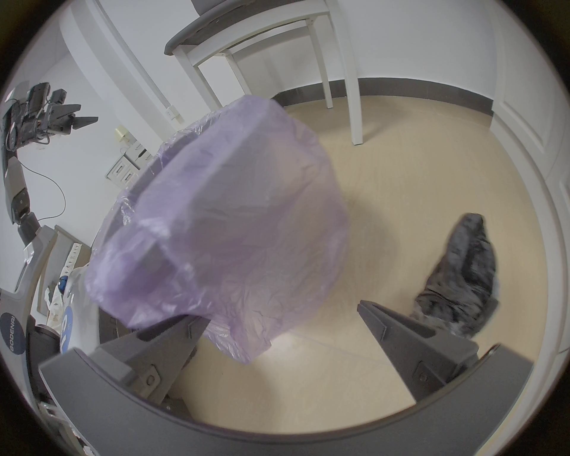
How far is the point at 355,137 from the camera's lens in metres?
0.37

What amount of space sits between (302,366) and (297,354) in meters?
0.02

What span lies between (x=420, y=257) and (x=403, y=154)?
0.911 feet

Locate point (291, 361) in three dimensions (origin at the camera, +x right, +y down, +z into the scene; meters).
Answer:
(0.011, 0.211, 0.196)

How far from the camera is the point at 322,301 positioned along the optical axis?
23.2 centimetres

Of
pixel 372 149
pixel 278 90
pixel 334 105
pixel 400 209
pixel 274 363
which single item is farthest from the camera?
pixel 278 90

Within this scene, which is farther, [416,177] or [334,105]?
[334,105]

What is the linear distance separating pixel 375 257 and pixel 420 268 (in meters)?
0.08

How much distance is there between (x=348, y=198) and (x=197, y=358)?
47.2 centimetres

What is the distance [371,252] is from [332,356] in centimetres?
17.8

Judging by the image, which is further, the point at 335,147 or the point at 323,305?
the point at 335,147

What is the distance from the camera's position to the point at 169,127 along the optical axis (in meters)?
0.87

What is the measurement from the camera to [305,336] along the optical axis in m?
0.21

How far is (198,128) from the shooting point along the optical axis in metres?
0.17

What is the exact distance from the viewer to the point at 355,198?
306 mm

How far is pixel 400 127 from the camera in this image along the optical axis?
0.37m

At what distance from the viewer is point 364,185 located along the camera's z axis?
31.3 centimetres

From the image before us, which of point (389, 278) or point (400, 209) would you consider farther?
point (400, 209)

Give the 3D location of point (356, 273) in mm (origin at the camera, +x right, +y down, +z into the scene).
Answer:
(118, 75, 235)

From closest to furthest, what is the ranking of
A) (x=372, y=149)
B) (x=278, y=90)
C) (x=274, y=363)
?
1. (x=274, y=363)
2. (x=372, y=149)
3. (x=278, y=90)

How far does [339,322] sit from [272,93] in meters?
1.02

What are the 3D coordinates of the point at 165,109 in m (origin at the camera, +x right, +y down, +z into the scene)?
(-0.824, -0.819, 0.721)

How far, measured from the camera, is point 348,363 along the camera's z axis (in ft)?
0.55
